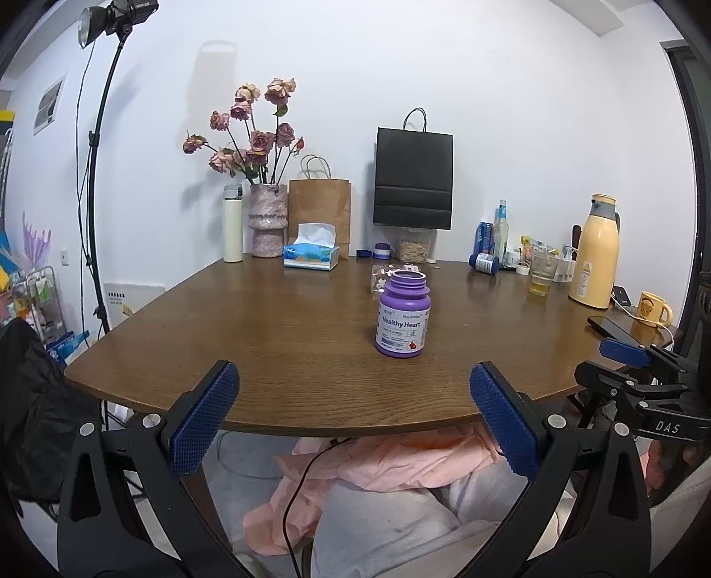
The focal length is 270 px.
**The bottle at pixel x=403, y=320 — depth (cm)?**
30.9cm

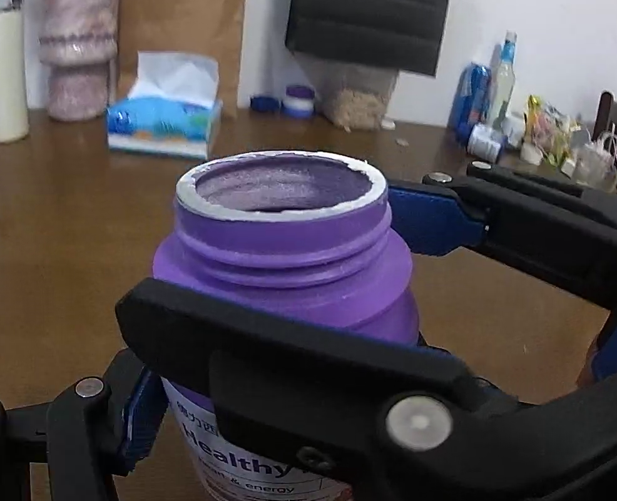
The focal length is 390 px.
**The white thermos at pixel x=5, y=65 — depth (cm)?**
34.8cm

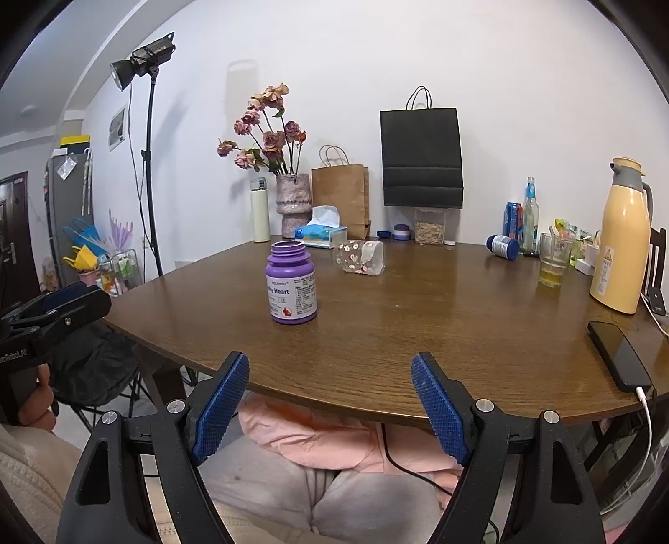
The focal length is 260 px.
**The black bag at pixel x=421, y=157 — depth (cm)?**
67.0cm

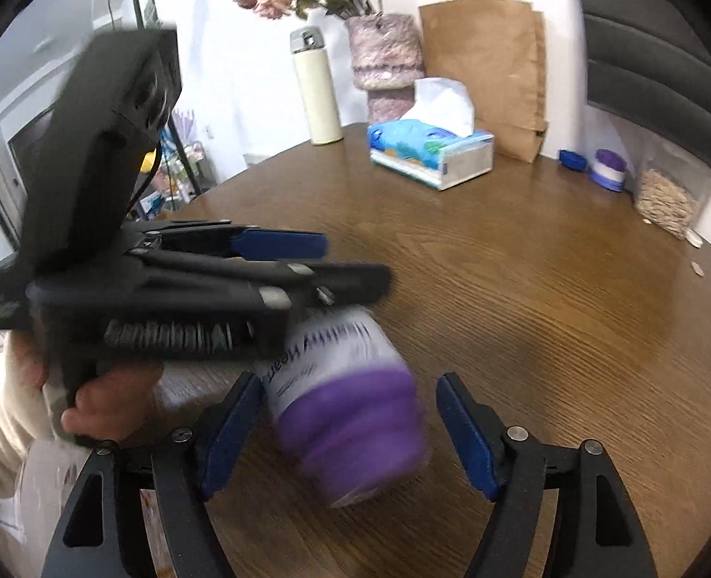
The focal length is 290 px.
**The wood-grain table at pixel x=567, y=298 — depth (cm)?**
17.4cm

